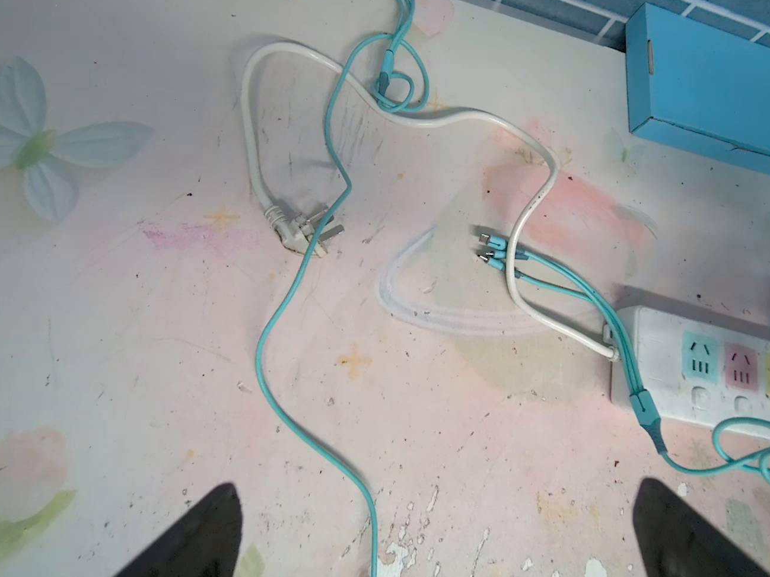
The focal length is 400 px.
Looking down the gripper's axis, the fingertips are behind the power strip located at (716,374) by 7.3 inches.
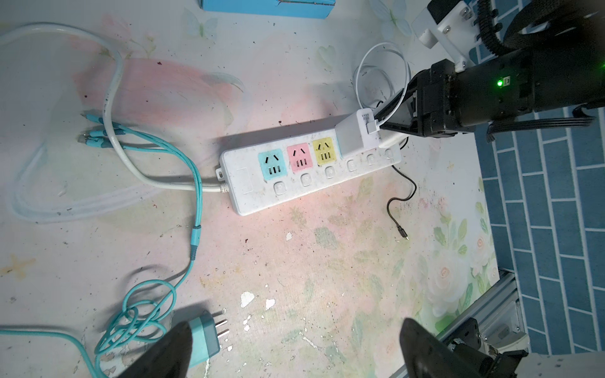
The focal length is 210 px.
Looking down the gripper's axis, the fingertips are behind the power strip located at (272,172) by 7.8 inches.
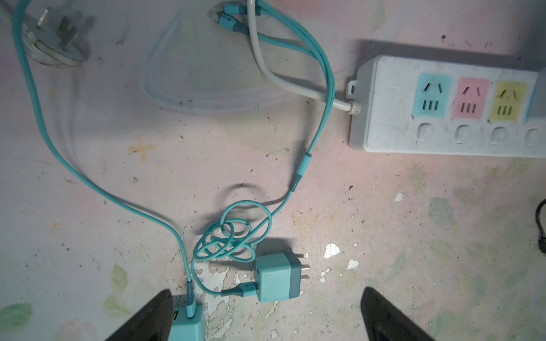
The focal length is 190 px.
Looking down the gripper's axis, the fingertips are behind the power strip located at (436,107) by 4.9 inches.
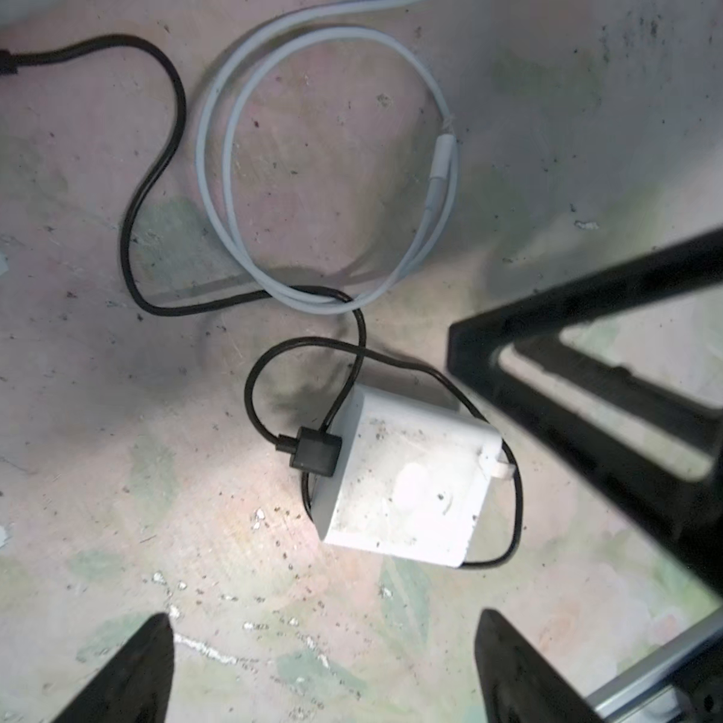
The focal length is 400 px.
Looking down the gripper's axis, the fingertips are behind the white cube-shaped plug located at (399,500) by 1.8 inches.
